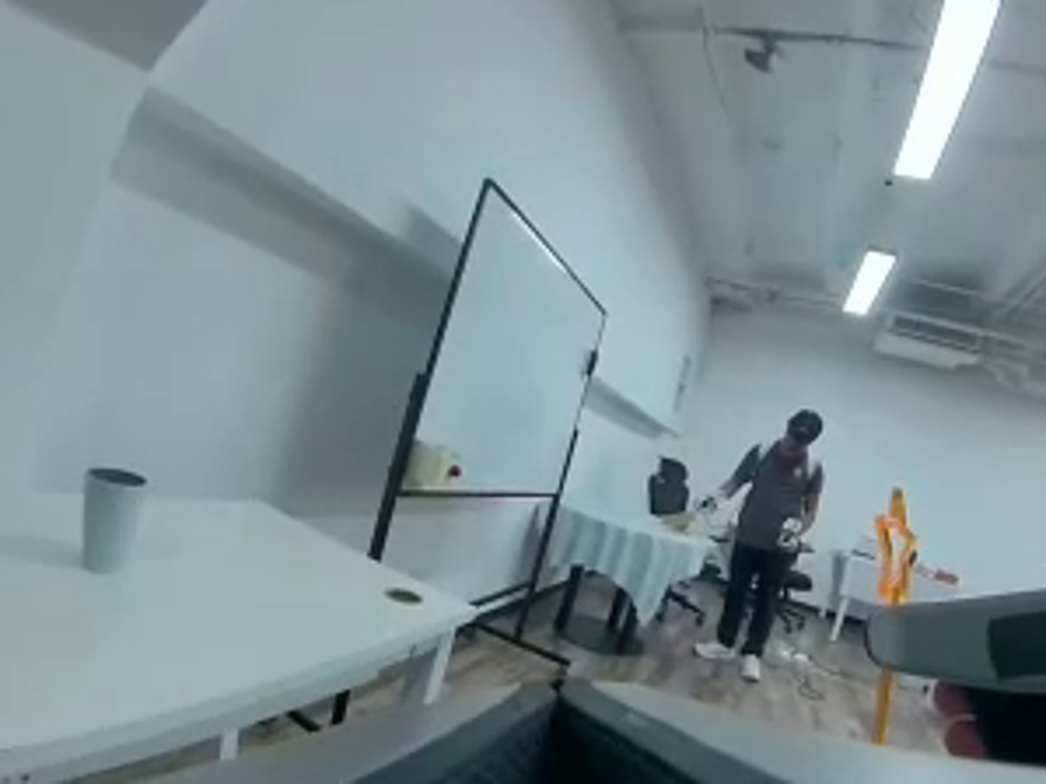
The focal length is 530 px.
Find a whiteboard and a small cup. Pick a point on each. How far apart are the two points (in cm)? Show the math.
Whiteboard: at (509, 379), depth ≈ 171.2 cm
Small cup: at (110, 491), depth ≈ 52.4 cm
Offset in the image plane ≈ 46.8 cm
Depth offset = 171.2 − 52.4 = 118.8 cm
Total distance = √(offset in the image plane² + depth offset²) = √(46.8² + 118.8²) = 127.7 cm
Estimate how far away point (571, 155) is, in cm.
204.0
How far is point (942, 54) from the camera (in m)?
1.395
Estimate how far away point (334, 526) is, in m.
1.567
